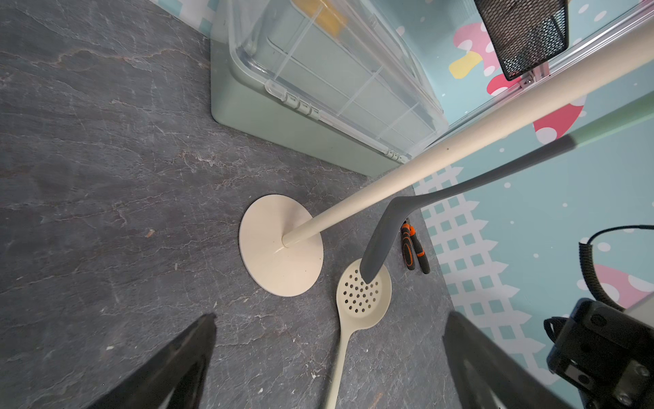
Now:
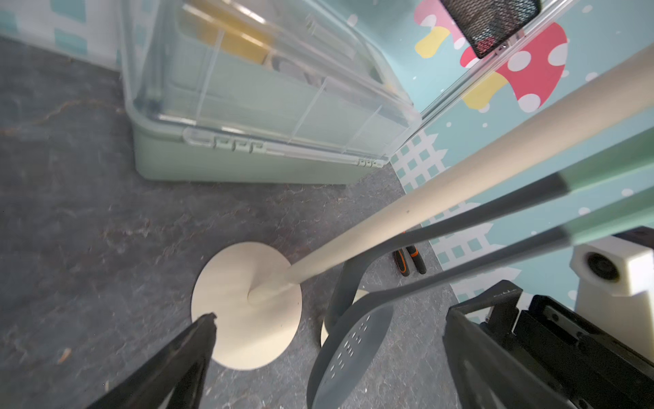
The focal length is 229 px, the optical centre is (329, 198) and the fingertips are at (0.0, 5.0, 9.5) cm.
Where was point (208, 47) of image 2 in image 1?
[306, 17]
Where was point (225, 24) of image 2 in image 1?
[323, 0]
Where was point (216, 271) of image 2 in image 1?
[259, 210]
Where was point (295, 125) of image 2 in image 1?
[345, 102]
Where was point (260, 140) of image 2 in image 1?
[317, 107]
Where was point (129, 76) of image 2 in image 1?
[234, 29]
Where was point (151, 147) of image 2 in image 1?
[234, 90]
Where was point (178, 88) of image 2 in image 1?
[273, 46]
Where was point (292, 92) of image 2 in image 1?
[352, 72]
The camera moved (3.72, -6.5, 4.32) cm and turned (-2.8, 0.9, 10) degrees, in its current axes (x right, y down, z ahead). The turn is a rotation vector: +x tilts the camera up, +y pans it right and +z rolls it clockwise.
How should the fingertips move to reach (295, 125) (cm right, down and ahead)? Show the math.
Match in image 1: (345, 102)
Lens distortion: small
Corrected for the turn = (345, 102) rotated by (2.8, -0.9, -10) degrees = (323, 88)
Parallax in y = 88 - 125 = -37 px
Pixels from centre = 88 - 198 = -110 px
Depth = (focal length · move down - pixels from centre · move ahead) / parallax = (229 · (-6.5) - (-110) · 4.32) / (-37) = (-1488.5 - (-475.2)) / (-37) = -1013.3 / (-37) = 27.4 cm
Right of the camera ≈ -4.2 cm
Down from the camera ≈ -8.2 cm
From the fingertips = (right, down, depth) - fingertips = (-4.2, -8.2, 27.4) - (0.0, 5.0, 9.5) = (-4.2, -13.2, 17.9) cm
Between the fingers? no
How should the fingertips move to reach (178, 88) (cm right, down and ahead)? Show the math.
Match in image 1: (273, 46)
Lens distortion: small
Corrected for the turn = (273, 46) rotated by (2.8, -0.9, -10) degrees = (240, 42)
Parallax in x = 240 - 178 = 62 px
Pixels from centre = 240 - 329 = -89 px
Depth = (focal length · move right - pixels from centre · move ahead) / parallax = (229 · 3.72 - (-89) · 4.32) / 62 = (851.88 - (-384.48)) / 62 = 1236.36 / 62 = 19.9 cm
Right of the camera ≈ -13.2 cm
Down from the camera ≈ -9.1 cm
From the fingertips = (right, down, depth) - fingertips = (-13.2, -9.1, 19.9) - (0.0, 5.0, 9.5) = (-13.2, -14.1, 10.4) cm
Between the fingers? no
